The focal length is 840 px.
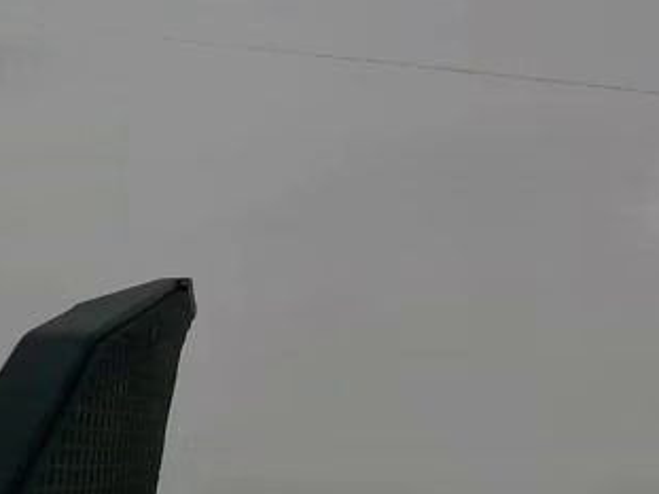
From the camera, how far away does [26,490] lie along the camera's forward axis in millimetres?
62

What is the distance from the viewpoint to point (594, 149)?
0.248 m

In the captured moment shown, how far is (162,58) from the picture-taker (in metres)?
0.293

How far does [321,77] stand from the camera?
282 millimetres

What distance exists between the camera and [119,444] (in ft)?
0.259

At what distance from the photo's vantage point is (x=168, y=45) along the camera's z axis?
11.79 inches

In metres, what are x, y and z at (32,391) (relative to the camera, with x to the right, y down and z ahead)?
(-0.024, 0.012, 0.071)

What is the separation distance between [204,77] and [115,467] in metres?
0.220

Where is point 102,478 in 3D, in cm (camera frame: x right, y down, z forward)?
(-2.0, 2.0, 7.5)

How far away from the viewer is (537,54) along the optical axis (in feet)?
0.965

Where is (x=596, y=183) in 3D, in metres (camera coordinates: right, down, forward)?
(0.077, -0.018, 0.236)

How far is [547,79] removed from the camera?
28.1 centimetres

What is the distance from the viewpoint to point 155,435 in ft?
0.295
